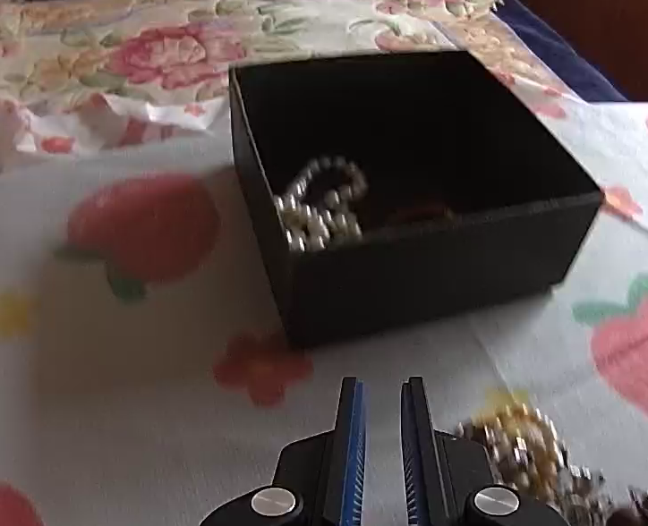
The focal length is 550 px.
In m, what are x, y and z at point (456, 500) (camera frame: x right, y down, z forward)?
(0.021, 0.038, 0.081)

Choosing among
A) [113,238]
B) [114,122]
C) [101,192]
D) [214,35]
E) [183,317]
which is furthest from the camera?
[214,35]

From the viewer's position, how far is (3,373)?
0.634ft

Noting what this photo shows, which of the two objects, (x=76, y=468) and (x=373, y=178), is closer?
(x=76, y=468)

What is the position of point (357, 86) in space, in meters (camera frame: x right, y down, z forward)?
(0.016, -0.089, 0.267)

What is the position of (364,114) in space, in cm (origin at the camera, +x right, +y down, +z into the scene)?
(2.0, -7.6, 27.7)

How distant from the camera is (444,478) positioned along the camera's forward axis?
0.086 metres

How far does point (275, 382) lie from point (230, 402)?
0.018 metres

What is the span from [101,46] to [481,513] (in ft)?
3.714

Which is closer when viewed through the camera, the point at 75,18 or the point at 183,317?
the point at 183,317

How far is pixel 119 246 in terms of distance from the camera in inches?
9.57

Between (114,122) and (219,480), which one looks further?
(114,122)

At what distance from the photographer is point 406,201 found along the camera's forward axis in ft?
0.877

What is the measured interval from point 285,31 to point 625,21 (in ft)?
3.563

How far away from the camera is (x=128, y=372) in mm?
199

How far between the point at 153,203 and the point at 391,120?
5.12 inches

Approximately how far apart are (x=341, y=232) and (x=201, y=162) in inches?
3.82

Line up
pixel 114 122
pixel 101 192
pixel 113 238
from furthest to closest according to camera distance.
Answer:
pixel 114 122
pixel 101 192
pixel 113 238

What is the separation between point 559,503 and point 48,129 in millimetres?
848

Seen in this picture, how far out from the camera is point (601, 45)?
4.960 feet

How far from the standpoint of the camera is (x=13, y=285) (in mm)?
223

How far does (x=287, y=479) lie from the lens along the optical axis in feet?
0.293

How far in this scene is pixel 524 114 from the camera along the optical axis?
233mm
